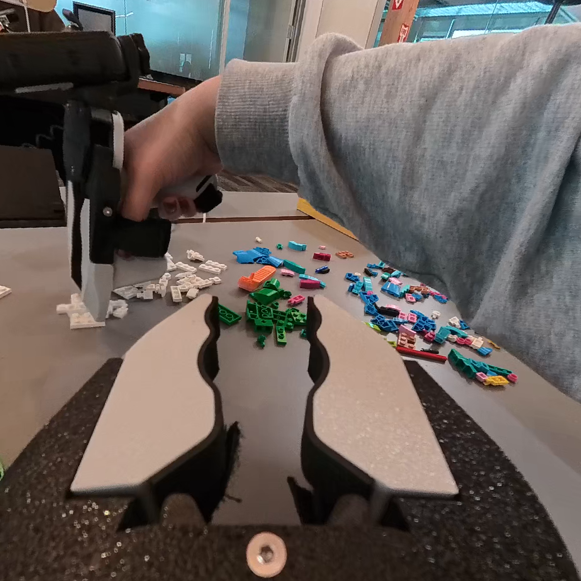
Say whether pixel x=12, y=382 is located less than 20 inches from the camera that shot this.
1: Yes 2: No
1
Would pixel x=400, y=37 be more than 81 inches from the camera in this shot?
1: Yes 2: No
1
Can you tell me whether pixel x=280, y=492 or pixel x=119, y=363 is closer to the camera?
1: pixel x=280, y=492 2: pixel x=119, y=363
2
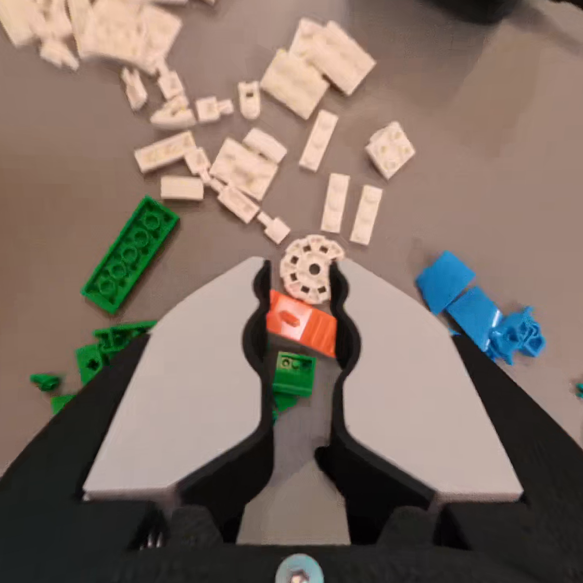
Say whether pixel x=112, y=435 is located less than 1 inch from the camera that shot this.
1: Yes 2: No
2
Would pixel x=459, y=33 be more than 12 inches from the camera in this shot?
1: Yes 2: No
2
Can you tell me whether pixel x=58, y=501 or pixel x=148, y=149 is closer to the camera?
1: pixel x=148, y=149 2: pixel x=58, y=501
2
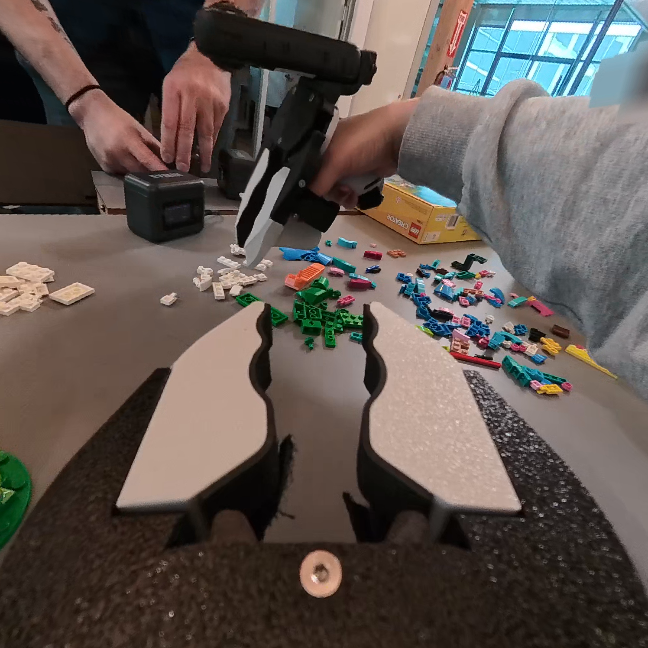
Say whether pixel x=534, y=204 is located less than 5 inches from the camera that shot this.
1: Yes 2: No
2
Would pixel x=389, y=79 be more than 80 inches from the camera in this shot?
1: Yes 2: No
1
Can you tell me whether pixel x=214, y=418 or pixel x=595, y=403 is closer to the camera?
1: pixel x=214, y=418 2: pixel x=595, y=403
1
